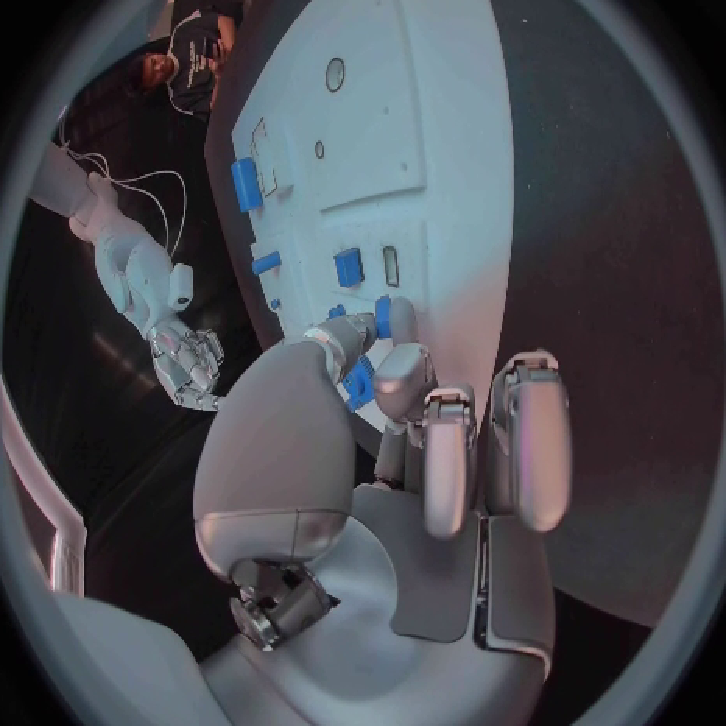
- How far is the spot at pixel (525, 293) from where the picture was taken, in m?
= 0.095
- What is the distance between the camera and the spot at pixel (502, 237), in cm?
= 9.2
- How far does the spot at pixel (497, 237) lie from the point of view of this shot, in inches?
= 3.7
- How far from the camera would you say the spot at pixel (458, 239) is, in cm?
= 11.0
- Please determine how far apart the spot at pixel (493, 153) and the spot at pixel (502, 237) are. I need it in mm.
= 37
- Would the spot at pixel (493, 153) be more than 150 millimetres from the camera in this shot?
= no
